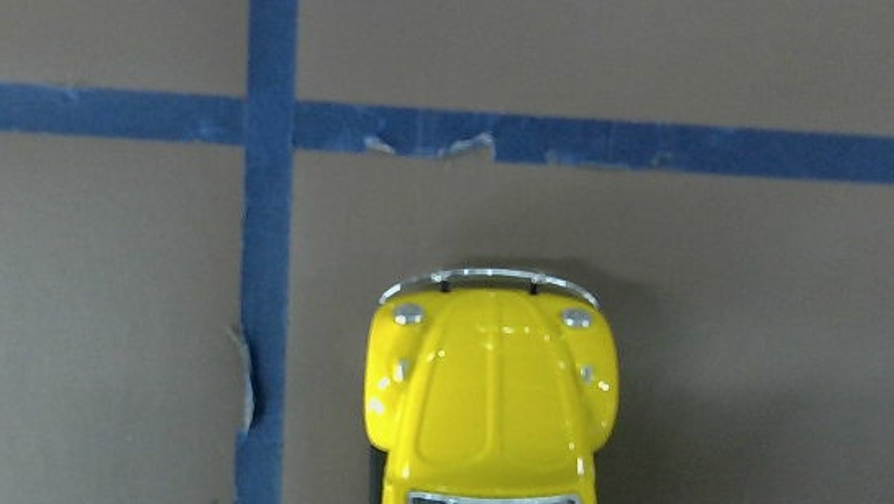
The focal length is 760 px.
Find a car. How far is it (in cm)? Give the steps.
Pixel: (492, 375)
Endpoints: (381, 481), (594, 481)
Apparent size = 594 - 381 = 213 px
True size ≈ 3.7 cm
Depth = focal length × true size / apparent size = 760 × 3.7 / 213 = 13.2 cm
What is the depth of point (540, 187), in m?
0.16
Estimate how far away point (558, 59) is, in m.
0.16
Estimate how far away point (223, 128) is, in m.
0.16
